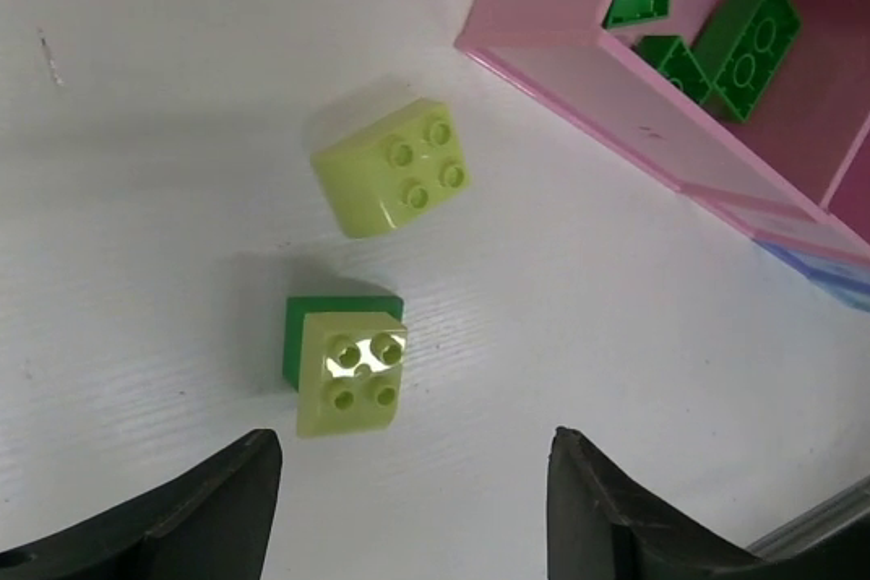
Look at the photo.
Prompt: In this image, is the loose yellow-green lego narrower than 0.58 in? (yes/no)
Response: No.

